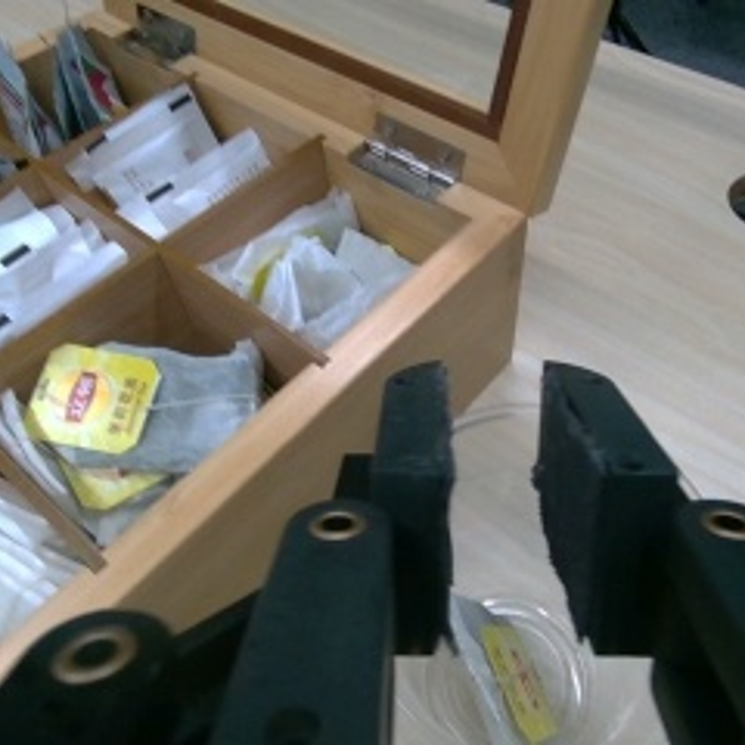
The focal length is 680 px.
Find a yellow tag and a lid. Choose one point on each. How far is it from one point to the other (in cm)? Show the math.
Yellow tag: pixel (94, 392), depth ≈ 18.6 cm
Lid: pixel (346, 54), depth ≈ 23.5 cm
Difference across the image ≈ 13.3 cm
Depth difference = 23.5 - 18.6 = 4.9 cm
Distance = sqrt(difference across the image^2 + depth difference^2) = sqrt(13.3^2 + 4.9^2) = 14.2 cm
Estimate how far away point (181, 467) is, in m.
0.184
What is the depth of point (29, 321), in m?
0.188
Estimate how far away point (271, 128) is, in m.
0.245
